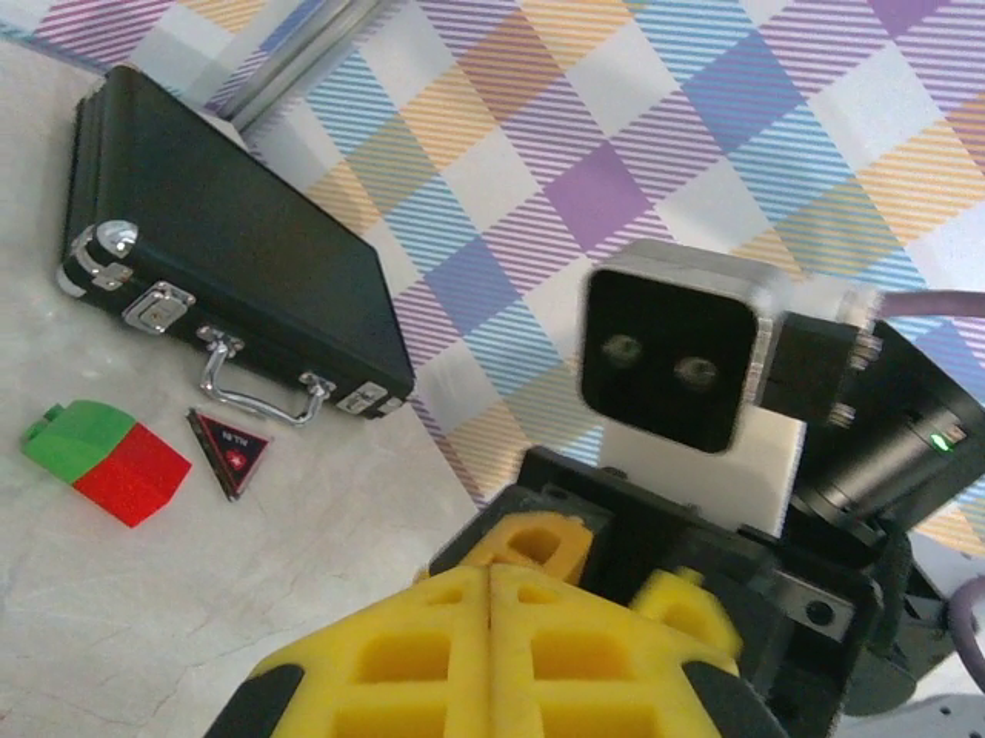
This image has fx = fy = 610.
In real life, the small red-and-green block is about 7.7 cm long.
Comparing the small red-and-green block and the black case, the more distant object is the black case.
